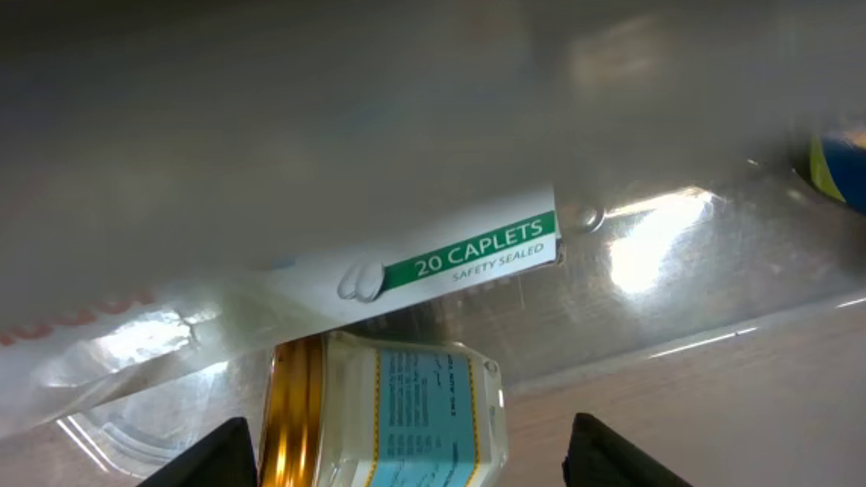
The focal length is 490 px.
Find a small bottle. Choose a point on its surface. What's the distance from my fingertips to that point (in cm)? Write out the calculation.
Where the fingertips would meet: at (413, 433), depth ≈ 9.5 cm
Small bottle: at (383, 442), depth ≈ 9.8 cm
Ahead = object depth - fingertip depth = 9.8 - 9.5 = 0.3 cm
Right of the fingertips ≈ -0.6 cm
Down from the fingertips ≈ 0.3 cm
Total distance = √(ahead² + right² + down²) = √(0.3² + (-0.6)² + 0.3²) = 0.7 cm
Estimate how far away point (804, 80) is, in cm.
11.0
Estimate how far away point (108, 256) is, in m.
0.08
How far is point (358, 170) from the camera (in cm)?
7.4
